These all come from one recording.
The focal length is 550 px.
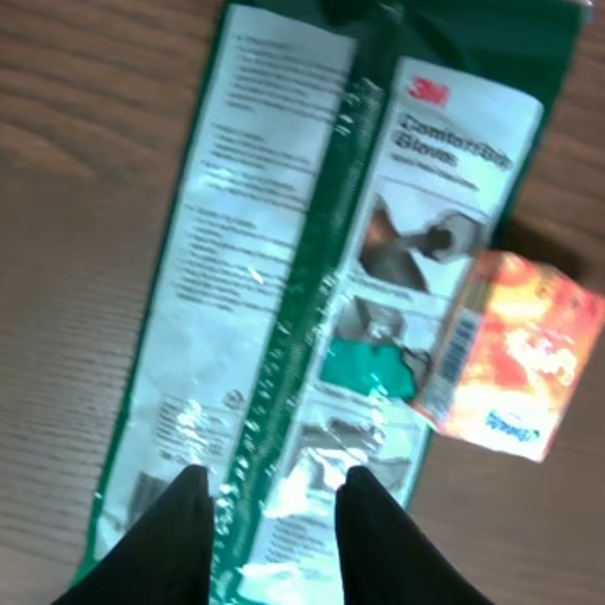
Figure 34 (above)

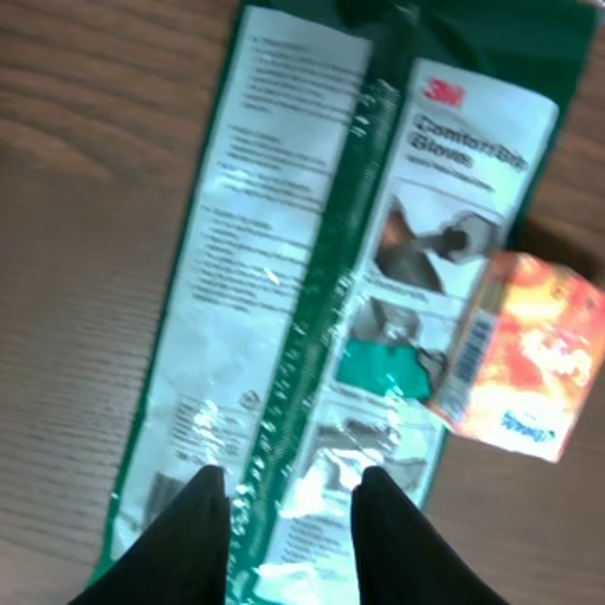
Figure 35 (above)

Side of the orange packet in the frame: right.
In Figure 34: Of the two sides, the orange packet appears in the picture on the right.
